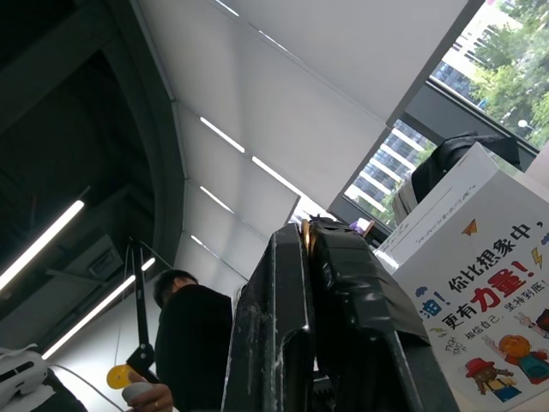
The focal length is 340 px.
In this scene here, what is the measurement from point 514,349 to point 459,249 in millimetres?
91

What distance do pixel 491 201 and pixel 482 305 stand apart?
0.086 meters

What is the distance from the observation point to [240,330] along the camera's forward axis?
2.44 inches

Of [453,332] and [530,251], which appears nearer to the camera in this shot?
[530,251]

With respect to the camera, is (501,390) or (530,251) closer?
(530,251)

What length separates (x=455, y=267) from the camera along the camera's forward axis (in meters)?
0.261

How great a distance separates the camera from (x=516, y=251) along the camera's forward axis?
0.765ft

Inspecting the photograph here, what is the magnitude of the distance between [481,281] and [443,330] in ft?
0.195

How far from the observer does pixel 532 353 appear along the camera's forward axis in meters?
0.254

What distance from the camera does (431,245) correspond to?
26.5 centimetres

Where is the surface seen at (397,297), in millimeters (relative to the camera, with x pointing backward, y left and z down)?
(-63, -24, 17)

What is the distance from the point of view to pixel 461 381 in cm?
29.5

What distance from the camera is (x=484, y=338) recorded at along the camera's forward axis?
0.270m

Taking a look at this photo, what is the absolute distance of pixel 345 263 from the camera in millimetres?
68

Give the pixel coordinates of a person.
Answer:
(189, 343)

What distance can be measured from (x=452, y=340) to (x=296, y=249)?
0.277 m

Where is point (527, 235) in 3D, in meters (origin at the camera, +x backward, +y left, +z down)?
(-0.226, -0.173, 0.020)
